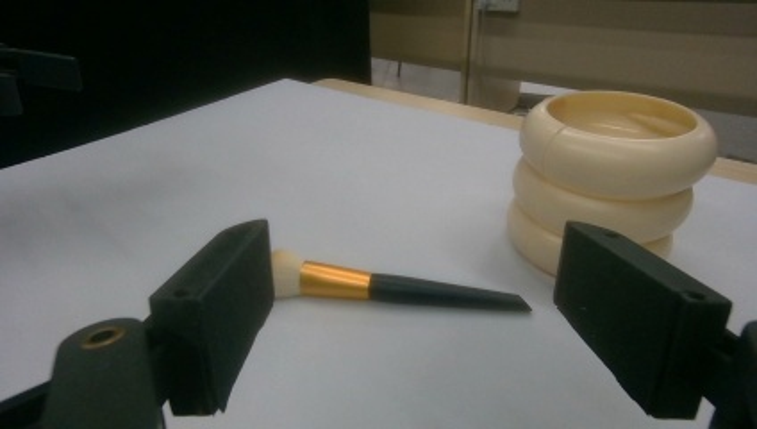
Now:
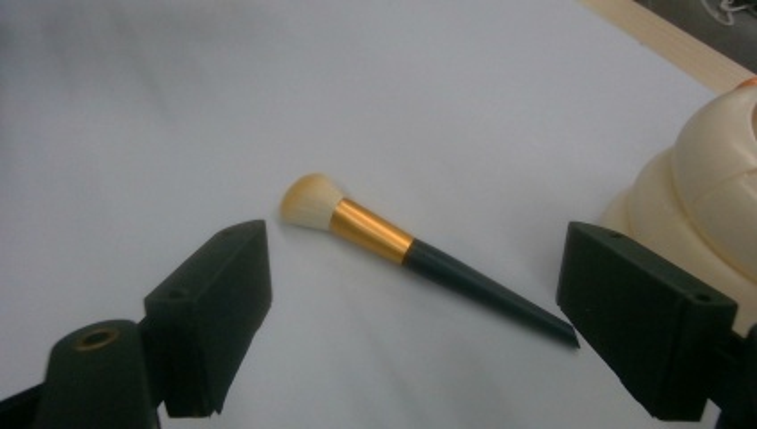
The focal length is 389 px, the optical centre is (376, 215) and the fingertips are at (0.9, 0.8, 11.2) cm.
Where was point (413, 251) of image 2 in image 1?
[374, 282]
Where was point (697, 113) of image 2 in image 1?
[521, 124]
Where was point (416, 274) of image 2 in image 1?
[382, 302]
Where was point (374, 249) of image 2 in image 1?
[341, 294]
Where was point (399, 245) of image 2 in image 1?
[361, 281]
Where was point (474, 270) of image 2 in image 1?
[428, 281]
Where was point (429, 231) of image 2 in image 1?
[382, 272]
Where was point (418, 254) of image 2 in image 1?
[379, 283]
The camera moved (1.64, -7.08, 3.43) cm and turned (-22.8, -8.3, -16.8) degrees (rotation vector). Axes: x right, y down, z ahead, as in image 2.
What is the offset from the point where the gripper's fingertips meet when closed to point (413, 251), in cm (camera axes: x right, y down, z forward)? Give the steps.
In image 1: (374, 282)
Lens distortion: small
Corrected for the turn = (374, 282) rotated by (22.8, 8.3, 16.8) degrees = (434, 132)
Shift in y = 132 - 251 = -119 px
Pixels from centre = 132 - 215 = -83 px
Depth = (focal length * move down - pixels from centre * move ahead) / shift = (389 * (-7.08) - (-83) * 3.43) / (-119) = (-2754.12 - (-284.69)) / (-119) = -2469.43 / (-119) = 20.8 cm
Right of the camera = (x - centre x) * depth / focal length = (413 - 376) * 20.8 / 389 = 2.0 cm
Down from the camera = (y - centre y) * depth / focal length = (251 - 215) * 20.8 / 389 = 1.9 cm
From the fingertips = (right, down, depth) - fingertips = (2.0, 1.9, 20.8) - (0.9, 0.8, 11.2) = (1.1, 1.1, 9.6) cm
If I closed now, would that point be between the fingertips? no
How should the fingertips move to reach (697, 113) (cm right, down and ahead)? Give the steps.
In image 1: (521, 124)
Lens distortion: small
Corrected for the turn = (521, 124) rotated by (22.8, 8.3, 16.8) degrees = (676, -8)
Shift in y = -8 - 113 = -121 px
Pixels from centre = -8 - 215 = -223 px
Depth = (focal length * move down - pixels from centre * move ahead) / shift = (389 * (-7.08) - (-223) * 3.43) / (-121) = (-2754.12 - (-764.89)) / (-121) = -1989.23 / (-121) = 16.4 cm
Right of the camera ~ 13.7 cm
Down from the camera ~ -4.4 cm
From the fingertips = (right, down, depth) - fingertips = (13.7, -4.4, 16.4) - (0.9, 0.8, 11.2) = (12.8, -5.2, 5.2) cm
If I closed now, would that point be between the fingertips? no
